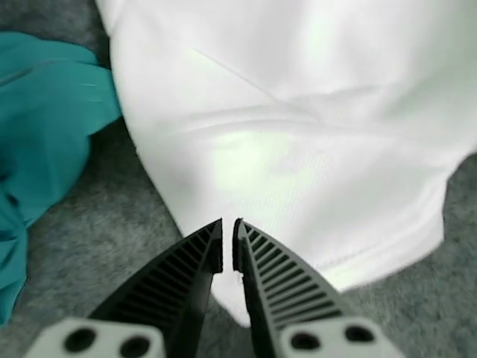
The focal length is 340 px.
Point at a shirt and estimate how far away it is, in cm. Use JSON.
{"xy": [299, 135], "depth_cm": 16.1}
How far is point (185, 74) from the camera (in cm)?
16.2
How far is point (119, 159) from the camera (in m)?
0.173
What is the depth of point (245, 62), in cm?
15.9
